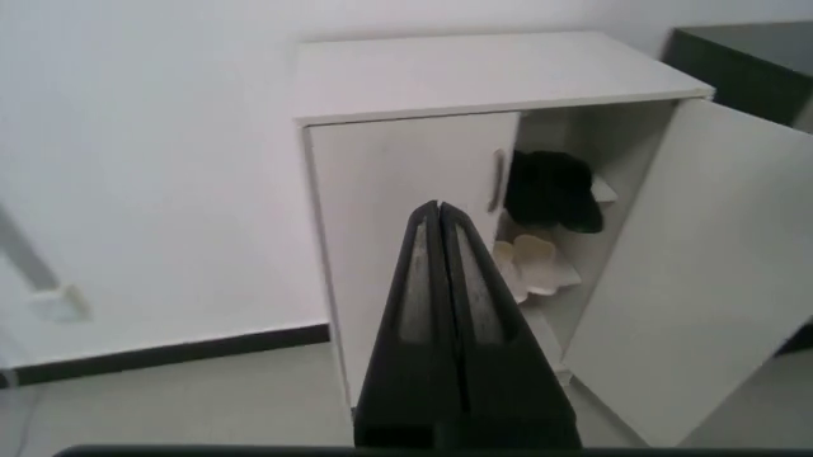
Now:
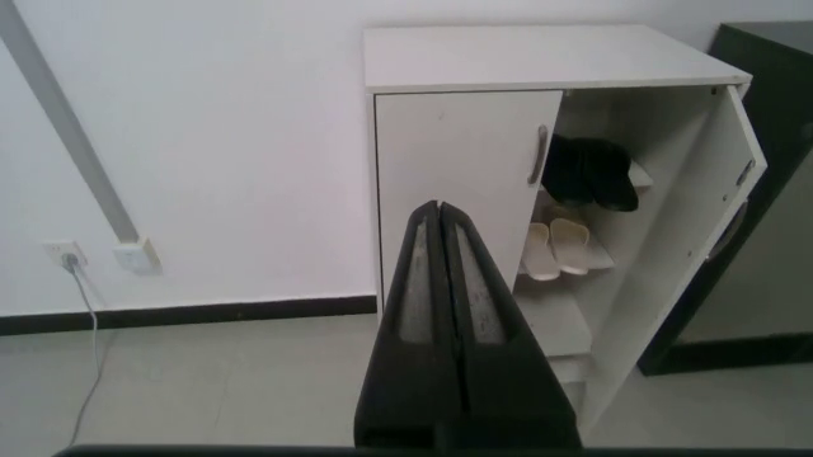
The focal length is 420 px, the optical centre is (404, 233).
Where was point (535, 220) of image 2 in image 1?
[499, 239]
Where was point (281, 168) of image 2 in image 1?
[218, 197]
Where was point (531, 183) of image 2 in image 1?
[491, 210]
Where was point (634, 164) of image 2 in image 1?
[597, 179]
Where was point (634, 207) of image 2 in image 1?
[599, 228]
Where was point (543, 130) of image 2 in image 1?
[500, 153]
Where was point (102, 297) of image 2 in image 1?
[20, 351]
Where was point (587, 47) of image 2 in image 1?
[542, 59]
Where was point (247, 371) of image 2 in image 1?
[196, 419]
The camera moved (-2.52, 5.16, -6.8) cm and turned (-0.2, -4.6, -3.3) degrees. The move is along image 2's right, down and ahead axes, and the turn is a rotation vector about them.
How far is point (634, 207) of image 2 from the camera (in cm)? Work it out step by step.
Same point in image 1: (599, 228)
Lens distortion: small
With the camera's turn undone = (599, 228) rotated by (0.2, 4.6, 3.3) degrees = (642, 239)
Shift in y = 239 − 207 = 32 px
Pixels from centre = 239 − 233 = 6 px
Depth = (focal length × move down − pixels from centre × move ahead) ÷ shift = (420 × 5.16 − 6 × (-6.8)) ÷ 32 = (2167.2 − (-40.8)) ÷ 32 = 2208 ÷ 32 = 69.0 cm
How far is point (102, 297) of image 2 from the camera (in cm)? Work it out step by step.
Same point in image 1: (20, 351)
Lens distortion: small
With the camera's turn undone = (20, 351) rotated by (0.2, 4.6, 3.3) degrees = (73, 322)
Shift in x = 73 − 102 = -29 px
Pixels from centre = 73 − 404 = -331 px
Depth = (focal length × move right − pixels from centre × move ahead) ÷ shift = (420 × (-2.52) − (-331) × (-6.8)) ÷ (-29) = (-1058.4 − 2250.8) ÷ (-29) = -3309.2 ÷ (-29) = 114.1 cm
